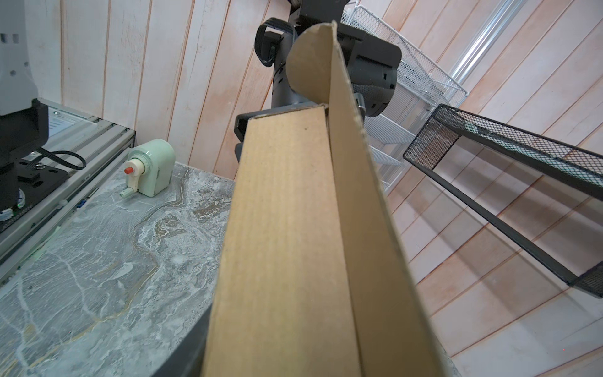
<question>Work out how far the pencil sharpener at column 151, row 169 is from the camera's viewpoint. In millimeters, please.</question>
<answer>~373 mm</answer>
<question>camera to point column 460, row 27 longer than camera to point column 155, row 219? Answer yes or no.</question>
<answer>yes</answer>
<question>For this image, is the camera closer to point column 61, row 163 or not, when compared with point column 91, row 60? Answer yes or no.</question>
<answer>yes</answer>
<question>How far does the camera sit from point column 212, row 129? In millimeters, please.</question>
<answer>~575 mm</answer>
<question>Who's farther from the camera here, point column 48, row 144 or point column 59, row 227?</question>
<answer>point column 48, row 144</answer>
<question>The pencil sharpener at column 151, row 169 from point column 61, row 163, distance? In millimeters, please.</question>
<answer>~128 mm</answer>
